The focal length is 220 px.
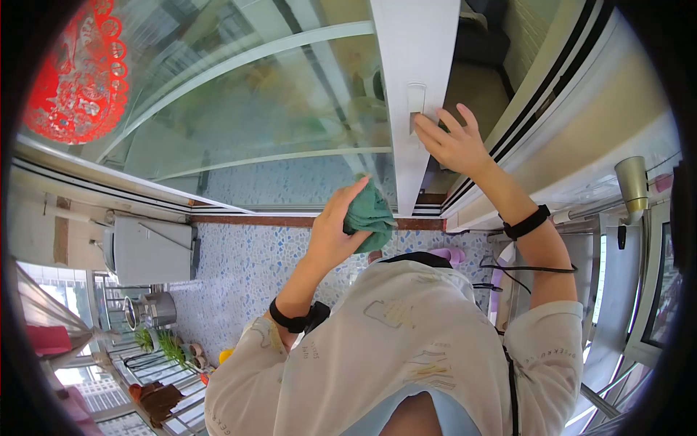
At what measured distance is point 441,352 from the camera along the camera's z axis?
21.4cm

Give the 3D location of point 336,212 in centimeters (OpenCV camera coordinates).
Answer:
(-1.5, -0.6, 29.2)

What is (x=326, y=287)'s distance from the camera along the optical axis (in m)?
1.429

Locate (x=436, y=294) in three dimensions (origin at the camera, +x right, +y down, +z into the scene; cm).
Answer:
(16.1, 14.1, 36.8)

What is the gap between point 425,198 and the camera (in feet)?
4.977

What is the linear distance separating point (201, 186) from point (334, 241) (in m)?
1.953

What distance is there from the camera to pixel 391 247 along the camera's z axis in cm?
138.8

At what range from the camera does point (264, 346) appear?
0.881ft

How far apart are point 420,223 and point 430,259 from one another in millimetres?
946

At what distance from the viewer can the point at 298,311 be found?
33.8cm

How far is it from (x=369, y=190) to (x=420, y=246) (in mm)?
1182

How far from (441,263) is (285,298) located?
0.342 metres

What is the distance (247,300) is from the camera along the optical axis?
1.580m

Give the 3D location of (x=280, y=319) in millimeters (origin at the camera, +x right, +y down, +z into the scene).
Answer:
(-116, 176, 343)

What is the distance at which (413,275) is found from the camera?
0.434 metres

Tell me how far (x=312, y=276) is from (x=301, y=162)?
1432 millimetres

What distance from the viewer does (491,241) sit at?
1272mm
